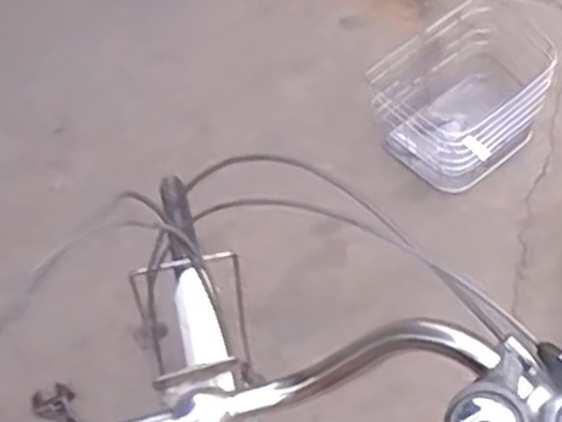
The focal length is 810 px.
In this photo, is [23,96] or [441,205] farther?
[23,96]

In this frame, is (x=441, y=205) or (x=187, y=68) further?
(x=187, y=68)

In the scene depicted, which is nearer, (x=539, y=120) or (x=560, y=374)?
(x=560, y=374)

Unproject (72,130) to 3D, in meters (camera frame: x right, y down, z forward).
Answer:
(-0.453, -0.177, 1.806)

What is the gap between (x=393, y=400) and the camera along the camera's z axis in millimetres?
1447

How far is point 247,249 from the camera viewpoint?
163.5 cm

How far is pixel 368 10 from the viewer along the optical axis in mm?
1993

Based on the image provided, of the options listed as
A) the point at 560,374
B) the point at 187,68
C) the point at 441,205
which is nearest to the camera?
the point at 560,374

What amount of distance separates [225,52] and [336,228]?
23.73 inches

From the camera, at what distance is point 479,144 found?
68.07 inches

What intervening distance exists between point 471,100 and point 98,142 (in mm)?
841

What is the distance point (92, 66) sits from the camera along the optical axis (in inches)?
77.56

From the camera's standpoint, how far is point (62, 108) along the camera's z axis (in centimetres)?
189.3

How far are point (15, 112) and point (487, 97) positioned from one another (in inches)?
43.63

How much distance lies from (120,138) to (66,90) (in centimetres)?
25.9

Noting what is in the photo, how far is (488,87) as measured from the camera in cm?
185.1

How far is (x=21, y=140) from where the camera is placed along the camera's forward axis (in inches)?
73.31

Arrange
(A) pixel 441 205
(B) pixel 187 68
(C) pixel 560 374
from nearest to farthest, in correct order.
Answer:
(C) pixel 560 374, (A) pixel 441 205, (B) pixel 187 68

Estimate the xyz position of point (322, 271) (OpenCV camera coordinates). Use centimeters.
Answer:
(8.4, 11.9, 162.9)

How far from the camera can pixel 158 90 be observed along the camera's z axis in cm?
190.0

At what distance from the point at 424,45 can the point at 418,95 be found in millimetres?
134

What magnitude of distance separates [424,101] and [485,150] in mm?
197

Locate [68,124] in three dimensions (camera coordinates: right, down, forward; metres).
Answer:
(-0.462, -0.190, 1.809)
